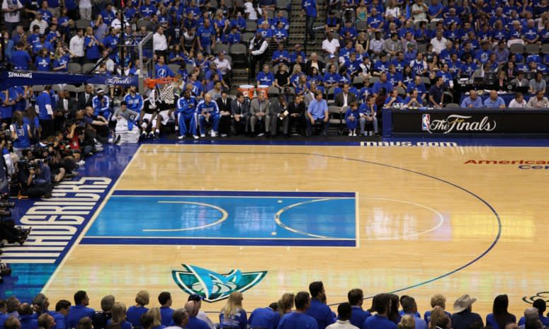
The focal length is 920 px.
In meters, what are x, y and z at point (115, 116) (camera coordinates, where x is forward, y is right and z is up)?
(28.17, -4.89, 1.48)

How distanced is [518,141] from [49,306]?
1746 centimetres

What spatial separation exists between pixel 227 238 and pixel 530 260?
6.07 meters

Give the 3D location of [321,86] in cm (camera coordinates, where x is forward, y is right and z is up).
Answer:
(3025, 156, 256)

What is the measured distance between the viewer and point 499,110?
2852 cm

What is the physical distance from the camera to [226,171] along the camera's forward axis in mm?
24578

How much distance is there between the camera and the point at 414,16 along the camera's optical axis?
111 feet

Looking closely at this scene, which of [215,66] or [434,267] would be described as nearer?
[434,267]

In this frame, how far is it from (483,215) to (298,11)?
53.2 feet

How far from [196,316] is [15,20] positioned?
24.4m

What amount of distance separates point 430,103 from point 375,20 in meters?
5.15

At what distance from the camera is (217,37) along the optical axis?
32906mm

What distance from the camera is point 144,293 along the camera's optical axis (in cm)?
1212

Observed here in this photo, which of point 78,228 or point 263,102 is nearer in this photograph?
point 78,228

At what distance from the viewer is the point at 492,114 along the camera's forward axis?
93.8 feet

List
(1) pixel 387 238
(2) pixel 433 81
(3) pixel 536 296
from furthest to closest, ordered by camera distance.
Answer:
(2) pixel 433 81
(1) pixel 387 238
(3) pixel 536 296

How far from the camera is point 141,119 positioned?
28.8m

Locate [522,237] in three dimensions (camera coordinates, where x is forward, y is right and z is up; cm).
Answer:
(1892, 510, -150)

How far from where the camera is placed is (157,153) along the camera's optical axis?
26.6 m

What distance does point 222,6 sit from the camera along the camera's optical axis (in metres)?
34.1

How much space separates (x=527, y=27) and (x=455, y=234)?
1625 centimetres

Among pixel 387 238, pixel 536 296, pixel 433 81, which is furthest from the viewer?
pixel 433 81

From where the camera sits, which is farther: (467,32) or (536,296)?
(467,32)
